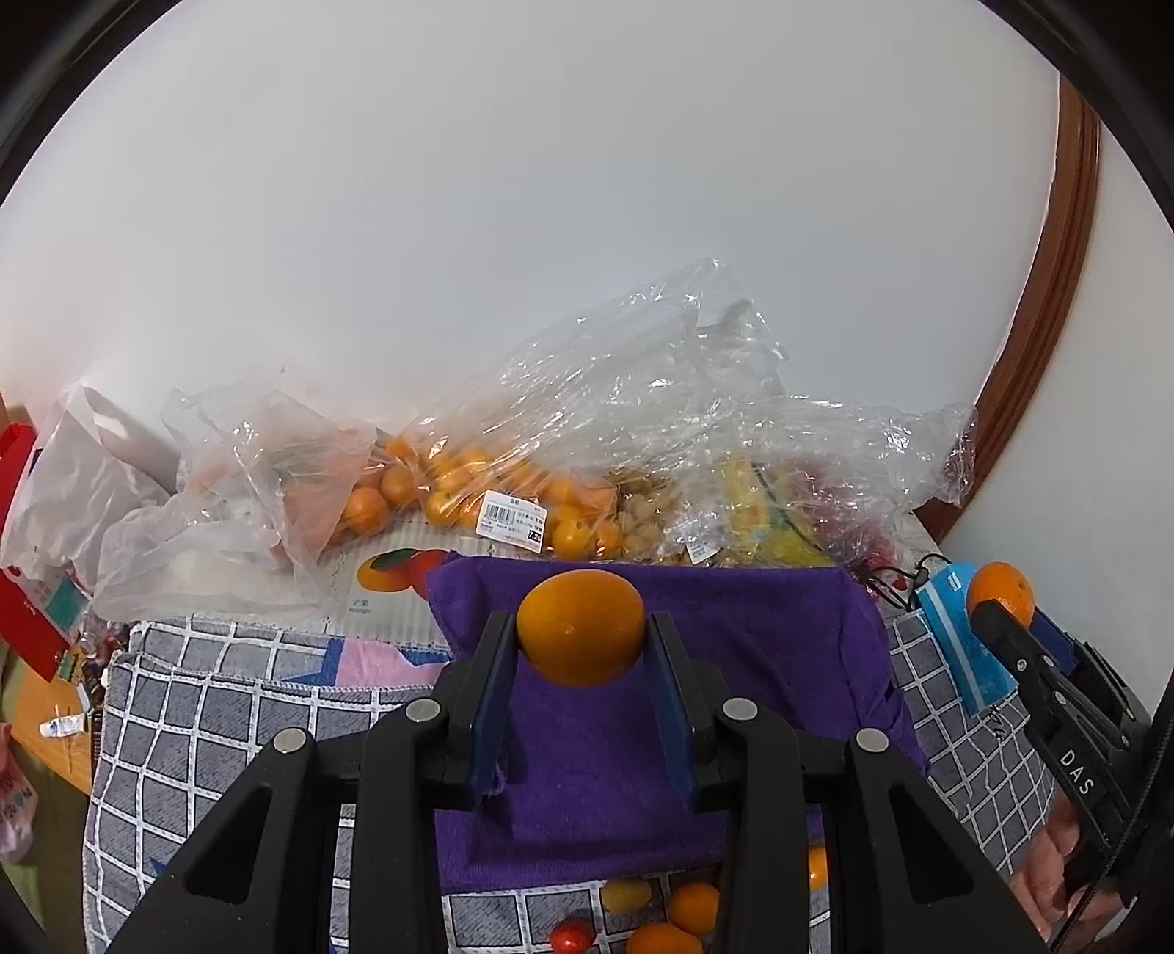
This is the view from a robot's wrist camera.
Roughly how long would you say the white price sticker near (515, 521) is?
around 0.053 metres
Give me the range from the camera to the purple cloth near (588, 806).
Its depth is about 0.224 metres.
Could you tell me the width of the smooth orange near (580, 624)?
My estimate is 0.032 metres.
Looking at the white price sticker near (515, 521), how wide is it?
My estimate is 0.035 metres.
